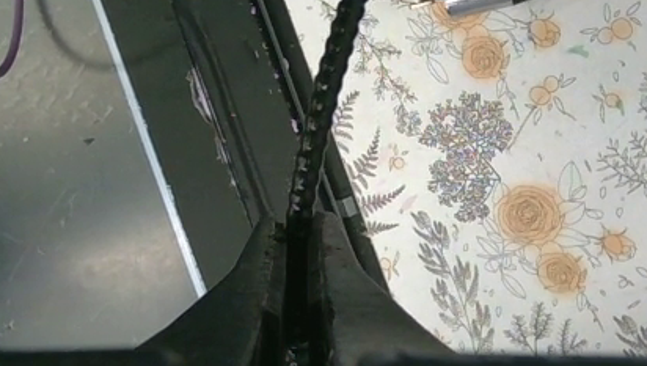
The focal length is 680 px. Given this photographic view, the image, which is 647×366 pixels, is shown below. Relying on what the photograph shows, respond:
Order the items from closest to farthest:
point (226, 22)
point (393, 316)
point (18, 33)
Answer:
point (393, 316) < point (226, 22) < point (18, 33)

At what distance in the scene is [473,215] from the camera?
0.459 metres

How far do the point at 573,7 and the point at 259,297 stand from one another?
37.7 cm

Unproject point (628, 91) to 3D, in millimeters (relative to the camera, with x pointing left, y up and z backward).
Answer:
(-184, 55, -411)

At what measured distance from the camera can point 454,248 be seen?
468 millimetres

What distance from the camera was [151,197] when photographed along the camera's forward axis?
542 mm

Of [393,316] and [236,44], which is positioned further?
[236,44]

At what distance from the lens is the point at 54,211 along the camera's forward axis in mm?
579

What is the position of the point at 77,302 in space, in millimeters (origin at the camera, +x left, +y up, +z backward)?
(214, -103, -591)

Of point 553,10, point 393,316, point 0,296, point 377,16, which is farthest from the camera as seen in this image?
point 0,296

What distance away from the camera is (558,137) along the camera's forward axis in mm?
430

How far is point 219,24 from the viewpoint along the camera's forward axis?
0.492 m

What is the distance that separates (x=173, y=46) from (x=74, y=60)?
0.096 metres

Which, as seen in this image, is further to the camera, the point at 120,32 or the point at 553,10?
the point at 120,32

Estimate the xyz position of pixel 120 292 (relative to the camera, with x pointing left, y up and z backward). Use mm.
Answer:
(171, -92, -572)

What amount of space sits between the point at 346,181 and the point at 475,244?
98 millimetres

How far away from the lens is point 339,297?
9.3 centimetres

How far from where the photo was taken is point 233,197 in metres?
0.515

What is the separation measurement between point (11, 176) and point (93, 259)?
10.7cm

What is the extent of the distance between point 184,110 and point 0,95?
0.612ft

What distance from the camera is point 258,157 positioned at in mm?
503

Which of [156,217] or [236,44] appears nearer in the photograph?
[236,44]

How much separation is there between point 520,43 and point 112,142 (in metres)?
0.323
